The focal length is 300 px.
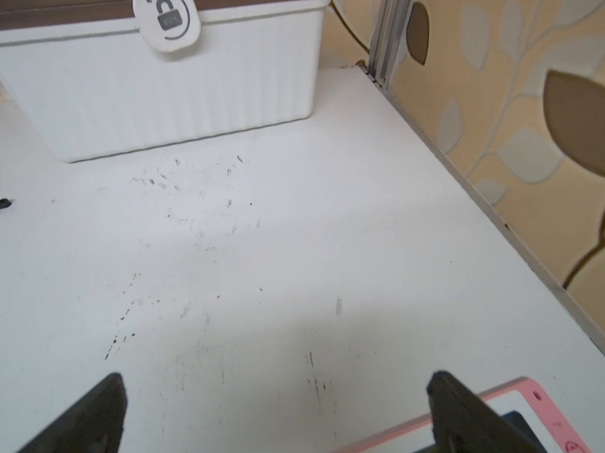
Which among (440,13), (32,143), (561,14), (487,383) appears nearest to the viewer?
(487,383)

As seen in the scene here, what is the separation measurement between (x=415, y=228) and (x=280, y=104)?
0.200 m

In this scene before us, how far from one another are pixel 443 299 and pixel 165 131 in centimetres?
31.0

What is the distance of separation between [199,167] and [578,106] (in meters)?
0.357

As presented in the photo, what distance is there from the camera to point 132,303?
0.731ft

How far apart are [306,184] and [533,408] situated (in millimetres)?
233

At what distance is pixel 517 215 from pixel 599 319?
0.363ft

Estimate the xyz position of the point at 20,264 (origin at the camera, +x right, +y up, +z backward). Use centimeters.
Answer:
(-24.1, -3.1, -23.4)

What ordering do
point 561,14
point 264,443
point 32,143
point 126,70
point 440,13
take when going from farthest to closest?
point 440,13 → point 32,143 → point 561,14 → point 126,70 → point 264,443

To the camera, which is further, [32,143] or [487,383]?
[32,143]

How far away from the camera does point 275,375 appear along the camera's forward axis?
202mm

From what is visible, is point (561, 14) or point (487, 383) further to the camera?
point (561, 14)

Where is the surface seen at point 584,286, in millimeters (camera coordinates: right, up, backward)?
(254, -51, -309)

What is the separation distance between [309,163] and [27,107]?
280 mm

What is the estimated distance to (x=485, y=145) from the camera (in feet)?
1.272

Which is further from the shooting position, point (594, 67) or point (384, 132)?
point (384, 132)

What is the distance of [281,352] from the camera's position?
212mm

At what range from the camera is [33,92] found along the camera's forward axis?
0.246 meters

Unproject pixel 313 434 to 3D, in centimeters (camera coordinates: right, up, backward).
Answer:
(0.6, -11.5, -18.3)

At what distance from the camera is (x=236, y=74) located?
0.310 meters

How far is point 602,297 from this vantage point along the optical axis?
29.7 centimetres

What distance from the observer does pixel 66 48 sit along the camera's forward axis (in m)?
0.233

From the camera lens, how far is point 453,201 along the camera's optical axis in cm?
32.3
